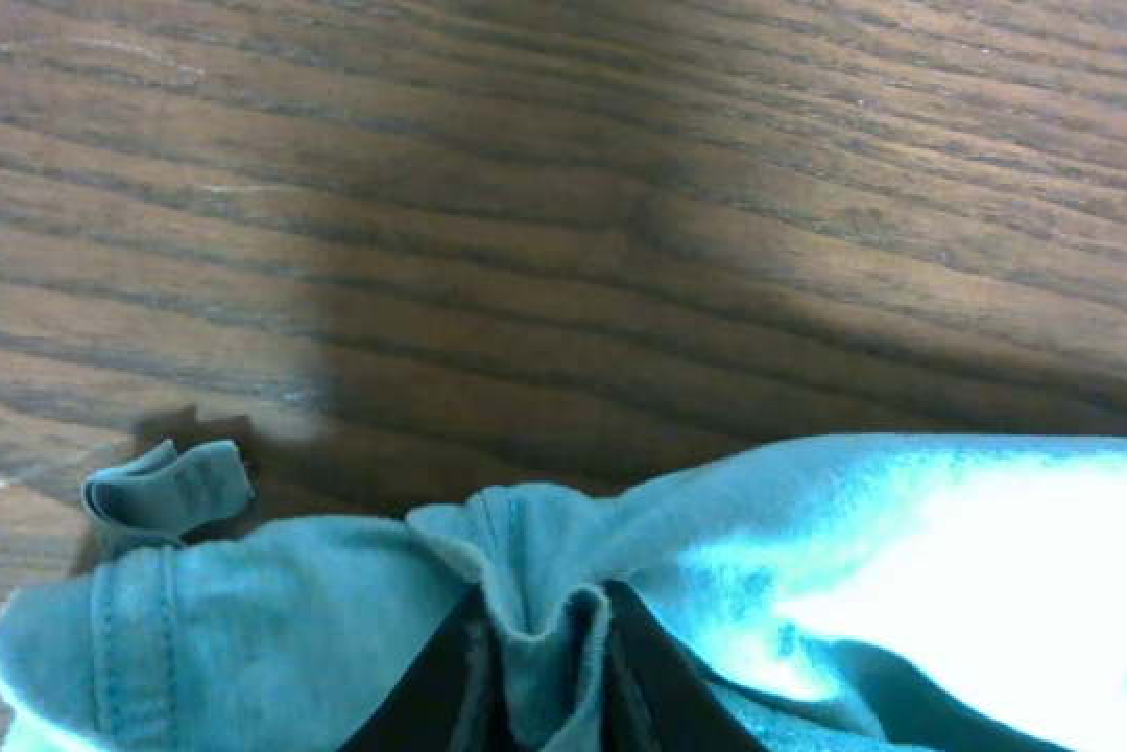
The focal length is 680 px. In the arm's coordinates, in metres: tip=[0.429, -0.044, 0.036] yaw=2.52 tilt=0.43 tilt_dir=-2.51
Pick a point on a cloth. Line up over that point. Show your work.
Cloth: pixel (984, 560)
Spot straight below the gripper: (522, 558)
Offset right in the image: about 0.095 m
Offset up in the image: about -0.004 m
Image right, in the arm's axes = (cos(yaw), sin(yaw)) = (cos(2.52), sin(2.52)) = (-0.813, 0.582)
Image up, in the arm's axes = (-sin(yaw), cos(yaw)) = (-0.582, -0.813)
Move = offset right * image right + offset up * image up = 0.095 * (-0.813, 0.582) + (-0.004) * (-0.582, -0.813) = (-0.075, 0.059) m
New position = tip + move = (0.429, -0.044) + (-0.075, 0.059) = (0.354, 0.015) m
Distance to move = sqrt((-0.075)^2 + 0.059^2) = 0.095 m
Lined up already (within 0.02 m)? 0.095 >= 0.02, so no
